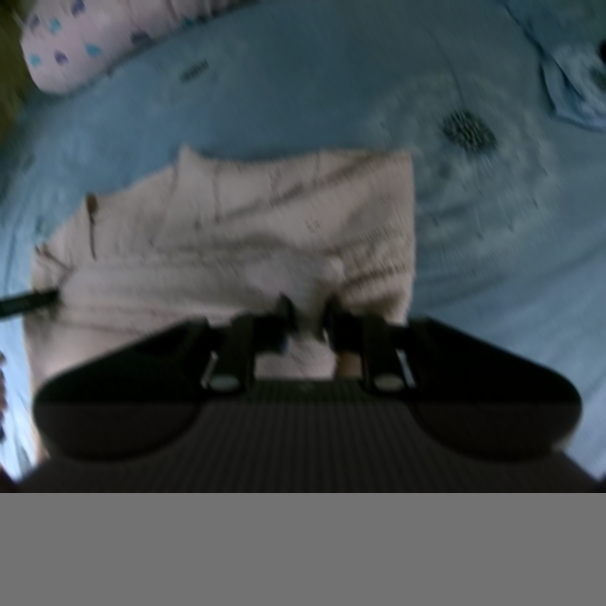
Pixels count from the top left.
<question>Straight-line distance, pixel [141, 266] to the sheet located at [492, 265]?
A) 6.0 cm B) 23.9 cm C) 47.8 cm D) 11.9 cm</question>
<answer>B</answer>
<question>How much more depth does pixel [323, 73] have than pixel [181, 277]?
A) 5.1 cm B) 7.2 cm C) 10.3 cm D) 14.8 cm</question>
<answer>C</answer>
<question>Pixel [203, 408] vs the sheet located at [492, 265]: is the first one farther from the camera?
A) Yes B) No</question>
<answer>B</answer>
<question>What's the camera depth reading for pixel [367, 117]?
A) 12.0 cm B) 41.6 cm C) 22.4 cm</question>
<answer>C</answer>
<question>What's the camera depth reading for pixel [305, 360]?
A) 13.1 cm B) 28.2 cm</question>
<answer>A</answer>
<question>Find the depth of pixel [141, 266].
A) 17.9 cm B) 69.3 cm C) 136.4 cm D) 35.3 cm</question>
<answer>A</answer>
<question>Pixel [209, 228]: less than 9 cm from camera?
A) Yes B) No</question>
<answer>B</answer>
